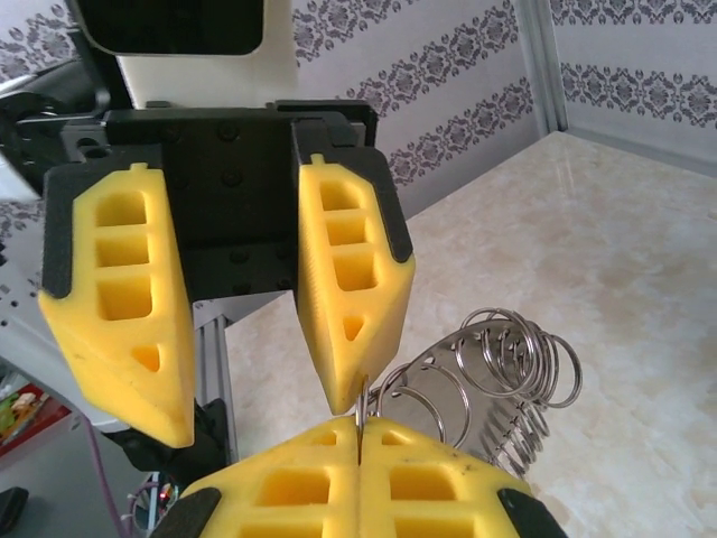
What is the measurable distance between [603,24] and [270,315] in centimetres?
68.3

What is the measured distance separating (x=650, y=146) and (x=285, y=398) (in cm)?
66.7

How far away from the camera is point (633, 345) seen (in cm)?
44.1

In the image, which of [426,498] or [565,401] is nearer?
[426,498]

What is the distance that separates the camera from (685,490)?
337 millimetres

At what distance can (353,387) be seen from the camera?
0.321 feet

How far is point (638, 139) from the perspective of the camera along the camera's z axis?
2.275 feet

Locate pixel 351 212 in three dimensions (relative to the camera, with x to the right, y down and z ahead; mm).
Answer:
(-2, -16, 118)

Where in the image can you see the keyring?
(510, 364)

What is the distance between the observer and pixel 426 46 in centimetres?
71.7

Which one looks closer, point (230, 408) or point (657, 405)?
point (657, 405)

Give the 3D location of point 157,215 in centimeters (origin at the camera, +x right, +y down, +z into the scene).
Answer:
(-4.9, -1.4, 10.6)

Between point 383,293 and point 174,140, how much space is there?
0.08 m

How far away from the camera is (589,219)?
23.70 inches

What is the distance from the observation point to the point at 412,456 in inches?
2.88

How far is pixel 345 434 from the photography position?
0.08 metres

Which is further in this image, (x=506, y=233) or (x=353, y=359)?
(x=506, y=233)

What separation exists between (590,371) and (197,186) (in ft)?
1.42
